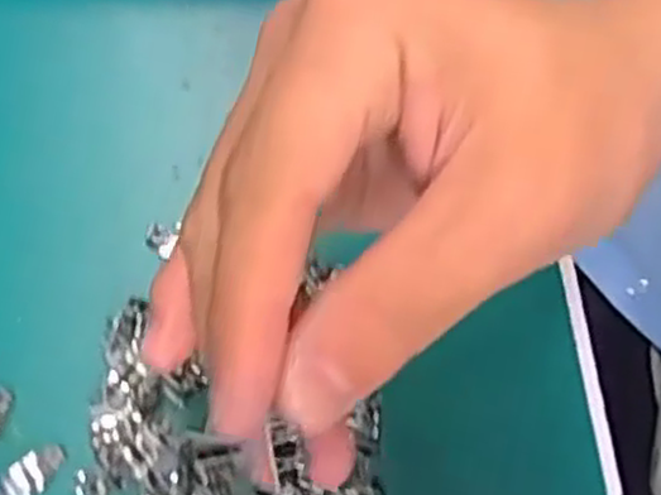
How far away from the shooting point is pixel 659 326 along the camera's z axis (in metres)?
0.46

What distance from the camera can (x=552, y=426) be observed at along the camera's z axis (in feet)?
1.19

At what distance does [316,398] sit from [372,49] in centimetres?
6.6

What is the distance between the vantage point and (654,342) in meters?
0.45

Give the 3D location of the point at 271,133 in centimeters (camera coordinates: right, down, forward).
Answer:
(-1.1, -2.1, 16.8)

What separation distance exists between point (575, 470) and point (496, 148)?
0.689ft

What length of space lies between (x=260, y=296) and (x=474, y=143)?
0.167 feet

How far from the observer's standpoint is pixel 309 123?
0.17 m

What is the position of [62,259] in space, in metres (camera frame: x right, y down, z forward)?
(-0.112, 0.005, 0.377)

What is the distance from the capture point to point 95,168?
1.248 feet

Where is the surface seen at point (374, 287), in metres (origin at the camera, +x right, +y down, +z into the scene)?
(0.008, 0.007, 0.174)

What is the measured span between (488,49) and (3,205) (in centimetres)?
25.1

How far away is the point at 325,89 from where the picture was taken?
0.17 meters

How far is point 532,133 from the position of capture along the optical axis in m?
0.18

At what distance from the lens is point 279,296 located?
167 mm

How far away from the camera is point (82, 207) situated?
379mm
